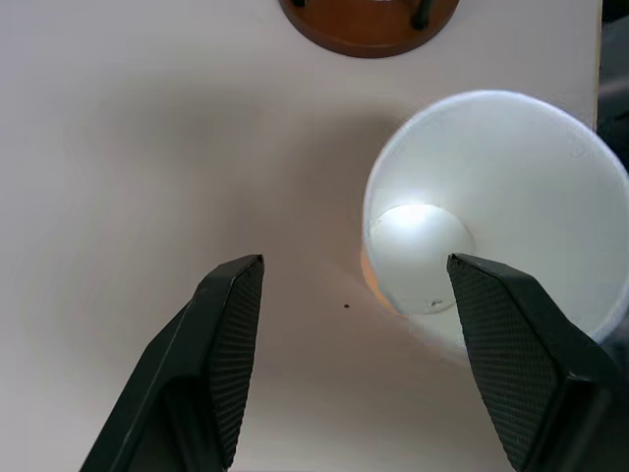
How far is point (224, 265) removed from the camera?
0.299ft

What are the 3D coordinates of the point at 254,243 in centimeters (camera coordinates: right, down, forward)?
(-2.9, 0.3, 18.7)

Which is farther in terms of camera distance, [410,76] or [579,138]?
[410,76]

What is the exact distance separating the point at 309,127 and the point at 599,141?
0.419ft

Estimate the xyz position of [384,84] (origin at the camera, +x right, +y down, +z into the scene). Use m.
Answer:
(0.038, -0.082, 0.206)

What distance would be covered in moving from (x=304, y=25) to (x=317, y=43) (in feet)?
0.038

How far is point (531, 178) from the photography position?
0.134 m

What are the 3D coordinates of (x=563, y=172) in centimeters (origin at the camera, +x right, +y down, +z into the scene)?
(8.0, -2.1, 12.3)

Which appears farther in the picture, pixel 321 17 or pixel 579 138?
pixel 321 17

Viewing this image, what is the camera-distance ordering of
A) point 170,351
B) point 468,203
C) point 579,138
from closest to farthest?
point 170,351, point 579,138, point 468,203

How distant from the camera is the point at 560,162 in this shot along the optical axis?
0.122 m

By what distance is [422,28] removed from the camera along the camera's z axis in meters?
0.202

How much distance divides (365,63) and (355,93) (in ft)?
0.062

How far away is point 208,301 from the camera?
0.073 m

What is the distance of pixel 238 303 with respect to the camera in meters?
0.079

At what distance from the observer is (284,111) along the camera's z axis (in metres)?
0.203

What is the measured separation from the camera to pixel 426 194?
0.180 m

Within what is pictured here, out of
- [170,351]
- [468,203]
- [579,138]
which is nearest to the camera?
[170,351]

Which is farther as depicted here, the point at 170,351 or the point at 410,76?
the point at 410,76

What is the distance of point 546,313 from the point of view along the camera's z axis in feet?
0.223

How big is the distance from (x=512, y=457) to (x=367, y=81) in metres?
0.184

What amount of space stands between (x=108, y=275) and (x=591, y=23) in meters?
0.289

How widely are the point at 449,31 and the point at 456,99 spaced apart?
4.82 inches
